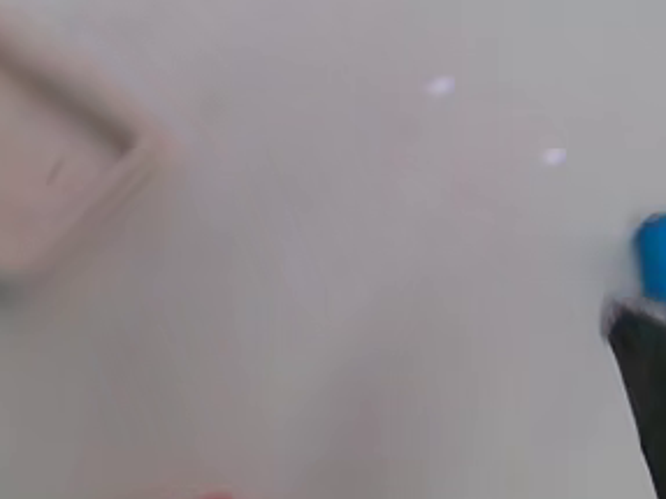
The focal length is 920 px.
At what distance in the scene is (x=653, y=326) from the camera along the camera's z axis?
0.312ft

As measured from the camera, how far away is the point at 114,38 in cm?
24.6

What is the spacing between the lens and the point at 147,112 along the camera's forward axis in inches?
9.23

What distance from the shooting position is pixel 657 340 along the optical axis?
3.70 inches

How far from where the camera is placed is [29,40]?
24.3cm

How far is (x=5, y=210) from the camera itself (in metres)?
0.213
